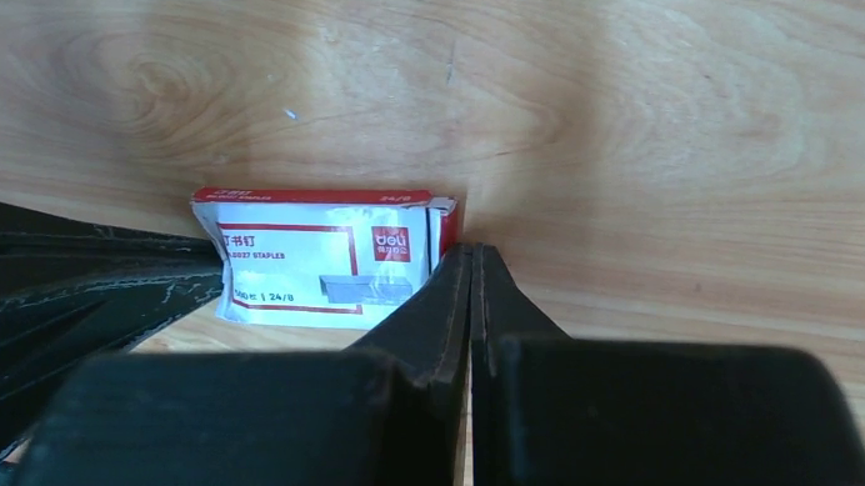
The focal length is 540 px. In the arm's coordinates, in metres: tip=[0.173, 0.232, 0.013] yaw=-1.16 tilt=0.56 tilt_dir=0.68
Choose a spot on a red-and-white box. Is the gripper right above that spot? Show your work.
Red-and-white box: pixel (330, 254)
Spot straight below the gripper: (452, 253)
Gap right in the image ≈ -0.031 m
Gap up in the image ≈ 0.005 m
Image right, in the arm's axes = (cos(yaw), sin(yaw)) = (cos(-1.16), sin(-1.16)) = (0.399, -0.917)
Image up, in the arm's axes = (-sin(yaw), cos(yaw)) = (0.917, 0.399)
Move = gap right * image right + gap up * image up = -0.031 * (0.399, -0.917) + 0.005 * (0.917, 0.399) = (-0.008, 0.030) m
Target = tip + move = (0.173, 0.232) + (-0.008, 0.030) = (0.165, 0.262) m
Length of the move = sqrt((-0.008)^2 + 0.030^2) = 0.031 m
Lined up (within 0.02 m)? 0.031 >= 0.02, so no
